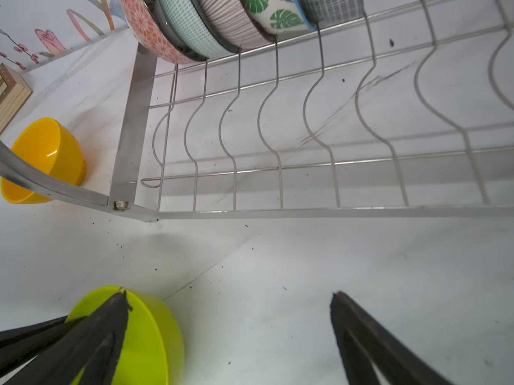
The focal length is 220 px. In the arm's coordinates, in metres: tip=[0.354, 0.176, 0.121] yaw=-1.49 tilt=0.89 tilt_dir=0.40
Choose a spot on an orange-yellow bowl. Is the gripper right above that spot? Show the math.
Orange-yellow bowl: at (42, 156)
Spot straight below the gripper: (269, 287)
Error right in the picture: about -0.318 m
Error up in the picture: about 0.164 m
Picture right, in the arm's axes = (cos(yaw), sin(yaw)) = (cos(-1.49), sin(-1.49)) = (0.081, -0.997)
Picture up, in the arm's axes = (-sin(yaw), cos(yaw)) = (0.997, 0.081)
Move = error right * picture right + error up * picture up = -0.318 * (0.081, -0.997) + 0.164 * (0.997, 0.081) = (0.138, 0.330) m
Target = tip + move = (0.354, 0.176) + (0.138, 0.330) = (0.492, 0.506) m
Length of the move = sqrt(0.138^2 + 0.330^2) = 0.358 m
Lined up (within 0.02 m)? 0.358 >= 0.02, so no
